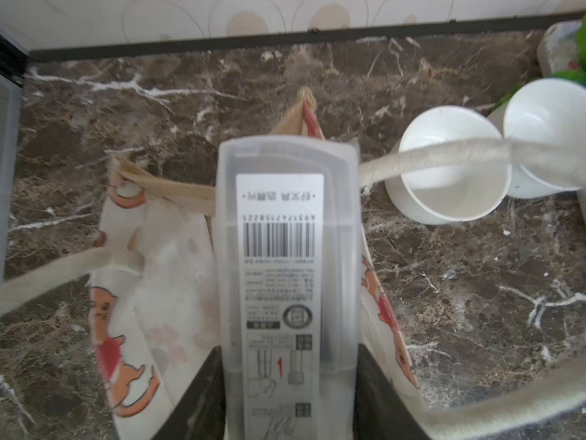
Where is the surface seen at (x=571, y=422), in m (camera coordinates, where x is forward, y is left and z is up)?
(0.253, -0.278, -0.190)

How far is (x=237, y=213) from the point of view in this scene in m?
0.07

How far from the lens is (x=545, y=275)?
0.902ft

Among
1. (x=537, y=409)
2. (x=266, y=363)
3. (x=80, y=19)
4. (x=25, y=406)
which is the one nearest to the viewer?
(x=266, y=363)

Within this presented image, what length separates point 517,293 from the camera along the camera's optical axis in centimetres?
27.1

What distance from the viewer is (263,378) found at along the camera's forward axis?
7.0 centimetres

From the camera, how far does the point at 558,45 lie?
0.30 metres

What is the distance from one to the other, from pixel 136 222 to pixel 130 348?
6.8 centimetres

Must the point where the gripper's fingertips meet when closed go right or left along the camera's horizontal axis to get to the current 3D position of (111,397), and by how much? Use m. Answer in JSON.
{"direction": "left", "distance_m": 0.088}

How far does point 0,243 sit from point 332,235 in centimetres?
46.0

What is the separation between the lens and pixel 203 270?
235mm

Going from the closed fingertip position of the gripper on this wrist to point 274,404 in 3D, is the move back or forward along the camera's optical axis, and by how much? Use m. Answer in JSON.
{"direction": "back", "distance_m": 0.024}

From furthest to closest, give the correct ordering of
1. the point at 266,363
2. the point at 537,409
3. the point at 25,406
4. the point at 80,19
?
the point at 80,19 → the point at 25,406 → the point at 537,409 → the point at 266,363

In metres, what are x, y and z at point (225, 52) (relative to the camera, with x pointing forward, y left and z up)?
(0.310, 0.087, 0.198)

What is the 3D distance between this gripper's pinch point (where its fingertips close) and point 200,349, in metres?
0.12

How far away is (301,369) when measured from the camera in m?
0.07

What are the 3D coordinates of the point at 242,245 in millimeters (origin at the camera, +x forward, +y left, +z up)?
(67, 14, -7)

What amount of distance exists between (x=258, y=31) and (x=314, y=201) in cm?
35.9

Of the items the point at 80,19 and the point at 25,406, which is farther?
the point at 80,19

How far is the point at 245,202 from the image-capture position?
0.07 m

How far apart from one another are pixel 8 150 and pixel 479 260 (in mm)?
610

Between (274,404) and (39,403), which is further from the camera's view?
(39,403)

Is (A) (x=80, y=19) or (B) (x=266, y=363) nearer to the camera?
(B) (x=266, y=363)

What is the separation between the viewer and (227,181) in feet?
0.21

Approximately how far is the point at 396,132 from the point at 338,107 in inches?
2.90

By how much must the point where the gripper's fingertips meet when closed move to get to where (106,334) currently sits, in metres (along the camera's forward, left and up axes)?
(0.033, 0.097, -0.007)

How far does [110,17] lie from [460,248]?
48.9 centimetres
